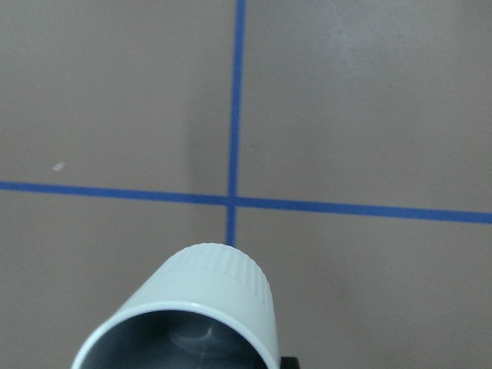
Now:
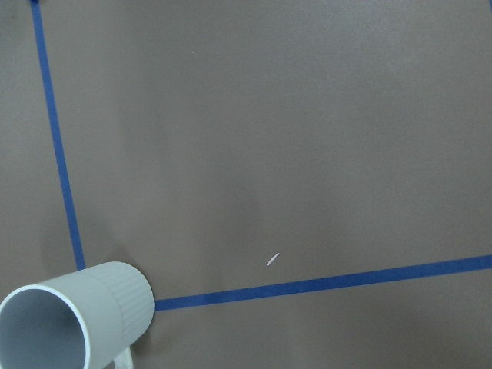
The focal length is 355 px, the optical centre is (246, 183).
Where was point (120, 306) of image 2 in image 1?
out of view
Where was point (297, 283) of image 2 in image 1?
[71, 187]
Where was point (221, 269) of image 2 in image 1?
[23, 166]
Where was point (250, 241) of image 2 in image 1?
[47, 150]
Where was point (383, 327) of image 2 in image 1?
[118, 229]
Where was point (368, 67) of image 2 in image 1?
[151, 40]
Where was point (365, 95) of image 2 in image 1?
[144, 61]
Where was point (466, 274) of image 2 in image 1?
[177, 203]
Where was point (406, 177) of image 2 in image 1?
[156, 126]
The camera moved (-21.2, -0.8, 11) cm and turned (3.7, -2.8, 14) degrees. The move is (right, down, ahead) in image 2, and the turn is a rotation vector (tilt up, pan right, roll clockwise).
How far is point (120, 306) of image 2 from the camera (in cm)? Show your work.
Match in image 1: out of view, so can't triangulate
Estimated depth ≈ 27.9 cm
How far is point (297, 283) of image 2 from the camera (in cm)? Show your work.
Match in image 1: (71, 187)
Lens distortion: small
Without the rotation = (71, 187) rotated by (-3.7, 2.8, -14) degrees = (100, 249)
Disparity in x = 100 - 297 = -197 px
Pixels from centre = 100 - 246 = -146 px
Depth = (focal length * move right - pixels from centre * move ahead) / disparity = (355 * (-21.2) - (-146) * 11) / (-197) = (-7526 - (-1606)) / (-197) = -5920 / (-197) = 30.1 cm
